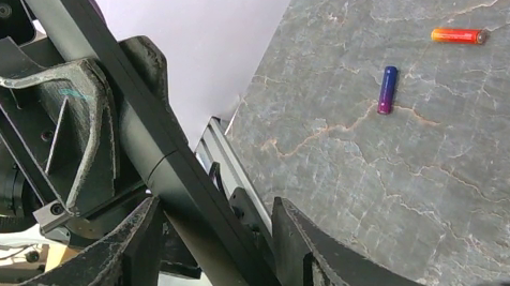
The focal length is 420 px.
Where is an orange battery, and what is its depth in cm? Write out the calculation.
Pixel: (468, 36)
Edge pixels: (432, 34), (485, 37)
Span in pixels = sqrt((485 - 432)^2 + (37 - 34)^2) = 53 px
True span ≈ 4.0 cm
Depth = focal length * true span / span in pixels = 420 * 4.0 / 53 = 31.7 cm
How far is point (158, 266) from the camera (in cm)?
13.0
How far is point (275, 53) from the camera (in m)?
0.597
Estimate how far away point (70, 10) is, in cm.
13.8
